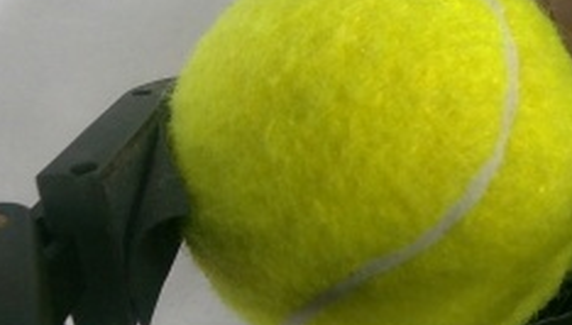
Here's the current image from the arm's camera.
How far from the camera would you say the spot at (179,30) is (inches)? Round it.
I'd estimate 7 inches.
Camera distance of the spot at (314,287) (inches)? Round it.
Roughly 3 inches.
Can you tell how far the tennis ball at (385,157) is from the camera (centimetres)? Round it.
Around 6 centimetres.
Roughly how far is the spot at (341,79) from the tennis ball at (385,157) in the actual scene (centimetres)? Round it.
1 centimetre
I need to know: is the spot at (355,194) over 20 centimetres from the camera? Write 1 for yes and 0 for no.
0
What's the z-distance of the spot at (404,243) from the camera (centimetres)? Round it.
It's roughly 7 centimetres from the lens.
